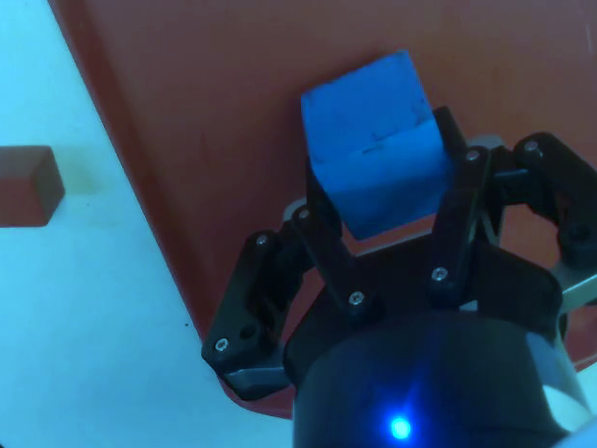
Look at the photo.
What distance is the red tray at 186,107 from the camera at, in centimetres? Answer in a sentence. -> From the lens, the red tray at 186,107 is about 28.2cm away.
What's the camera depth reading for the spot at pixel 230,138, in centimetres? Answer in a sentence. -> Along the camera's viewing axis, the spot at pixel 230,138 is 29.2cm out.
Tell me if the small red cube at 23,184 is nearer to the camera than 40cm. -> yes
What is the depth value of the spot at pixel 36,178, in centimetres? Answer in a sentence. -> From the lens, the spot at pixel 36,178 is about 27.7cm away.
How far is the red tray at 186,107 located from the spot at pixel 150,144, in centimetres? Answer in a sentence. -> Taking depth into account, the red tray at 186,107 and the spot at pixel 150,144 are 2.7cm apart.
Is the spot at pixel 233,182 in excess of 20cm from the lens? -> yes
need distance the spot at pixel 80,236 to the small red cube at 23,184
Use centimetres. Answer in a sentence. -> The direct distance between the spot at pixel 80,236 and the small red cube at 23,184 works out to 6.1cm.
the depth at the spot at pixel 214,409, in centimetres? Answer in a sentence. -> From the viewpoint of this photo, the spot at pixel 214,409 is 41.4cm away.
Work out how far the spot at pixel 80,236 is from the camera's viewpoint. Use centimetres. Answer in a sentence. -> In camera coordinates, the spot at pixel 80,236 has a depth of 32.7cm.
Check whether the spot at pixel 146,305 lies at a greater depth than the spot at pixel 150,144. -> yes
